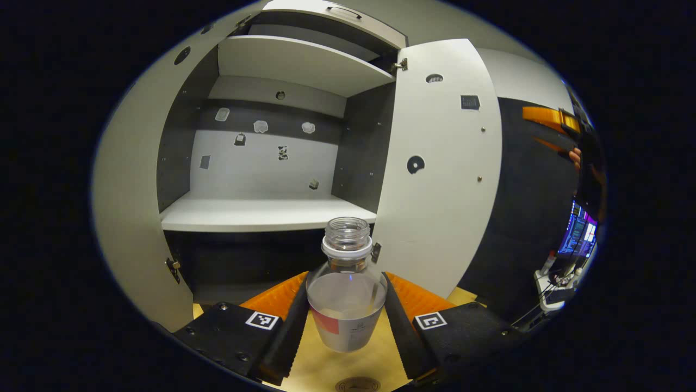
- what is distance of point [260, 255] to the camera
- Roughly 42.8 centimetres.
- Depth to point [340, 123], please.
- Around 58.1 centimetres.
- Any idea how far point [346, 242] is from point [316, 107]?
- Roughly 57.8 centimetres.
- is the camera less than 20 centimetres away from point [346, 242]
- yes
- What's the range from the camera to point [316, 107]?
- Around 51.6 centimetres.
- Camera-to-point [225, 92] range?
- It's about 34.0 centimetres away.
